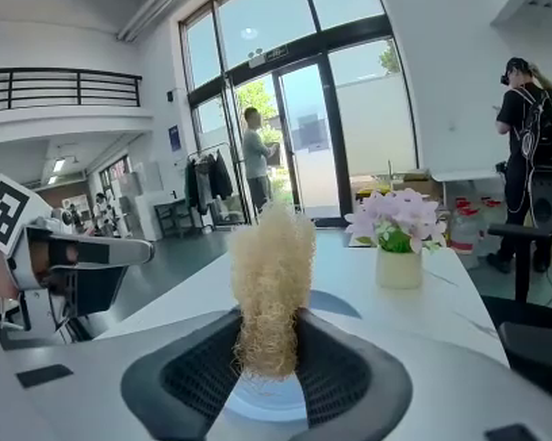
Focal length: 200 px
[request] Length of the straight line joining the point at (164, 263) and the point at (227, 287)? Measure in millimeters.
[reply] The segment joining the point at (164, 263) and the point at (227, 287) has a length of 2744 mm.
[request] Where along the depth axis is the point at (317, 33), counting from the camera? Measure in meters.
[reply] The point at (317, 33) is at a depth of 2.116 m.
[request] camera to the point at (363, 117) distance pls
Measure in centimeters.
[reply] Measured from the camera, the point at (363, 117) is 231.5 cm away.
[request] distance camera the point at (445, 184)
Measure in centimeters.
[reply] From the lens, the point at (445, 184) is about 151.9 cm away.
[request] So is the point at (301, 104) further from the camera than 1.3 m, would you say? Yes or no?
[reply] yes
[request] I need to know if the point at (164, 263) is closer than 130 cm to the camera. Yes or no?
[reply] no
